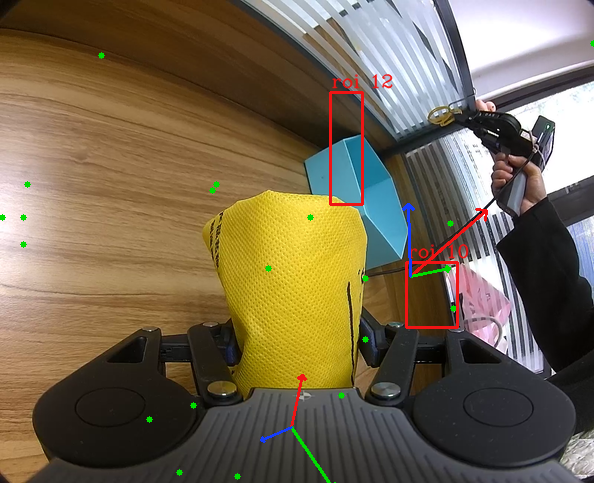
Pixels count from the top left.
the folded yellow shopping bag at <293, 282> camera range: 10.2 centimeters.
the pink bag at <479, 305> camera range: 51.3 centimeters.
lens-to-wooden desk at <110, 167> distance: 21.0 centimeters.
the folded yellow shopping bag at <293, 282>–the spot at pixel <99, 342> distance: 17.7 centimeters.
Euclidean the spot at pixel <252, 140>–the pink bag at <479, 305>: 56.0 centimeters.
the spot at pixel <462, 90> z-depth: 43.3 centimeters.
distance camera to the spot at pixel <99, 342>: 16.2 centimeters.
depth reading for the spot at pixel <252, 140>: 39.8 centimeters.
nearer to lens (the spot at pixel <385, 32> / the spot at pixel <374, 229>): The spot at pixel <385, 32>.
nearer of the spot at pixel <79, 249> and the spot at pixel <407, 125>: The spot at pixel <79, 249>.
